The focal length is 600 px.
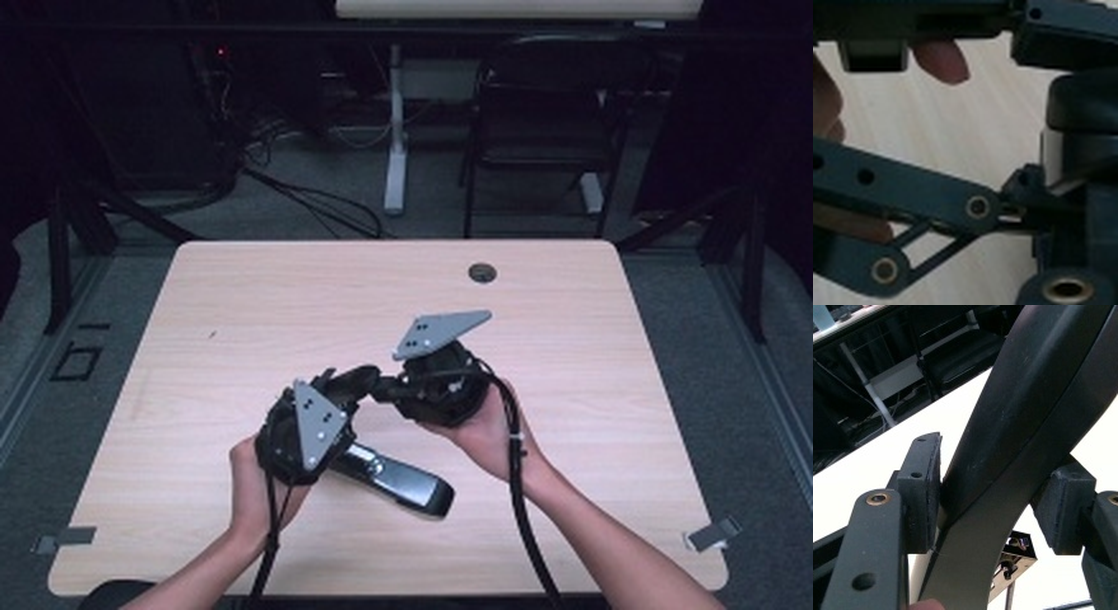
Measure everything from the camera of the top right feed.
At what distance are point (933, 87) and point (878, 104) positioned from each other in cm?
3.5

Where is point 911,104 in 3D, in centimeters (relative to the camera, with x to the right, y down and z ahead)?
(-3.2, -3.0, 38.7)

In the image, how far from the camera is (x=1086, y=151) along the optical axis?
0.096m

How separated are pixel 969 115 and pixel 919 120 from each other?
0.099ft

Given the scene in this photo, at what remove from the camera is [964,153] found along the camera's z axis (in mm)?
356

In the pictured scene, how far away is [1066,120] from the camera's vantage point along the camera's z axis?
101 mm

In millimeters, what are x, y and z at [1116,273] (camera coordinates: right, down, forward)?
(20, 16, 78)

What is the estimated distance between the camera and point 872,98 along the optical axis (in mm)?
395

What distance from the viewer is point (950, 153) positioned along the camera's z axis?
358mm

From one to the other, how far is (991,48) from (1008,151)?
0.086 metres

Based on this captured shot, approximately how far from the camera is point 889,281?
5.60 inches

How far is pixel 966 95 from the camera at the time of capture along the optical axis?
0.384 meters

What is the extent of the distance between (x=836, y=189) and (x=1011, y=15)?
0.226 feet

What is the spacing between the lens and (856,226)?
0.163 meters

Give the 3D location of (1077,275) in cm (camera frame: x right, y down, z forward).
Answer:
(1.4, 1.6, 7.5)

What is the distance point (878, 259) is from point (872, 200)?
0.013 metres

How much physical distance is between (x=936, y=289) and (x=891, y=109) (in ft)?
0.415

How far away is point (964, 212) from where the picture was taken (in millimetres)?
148
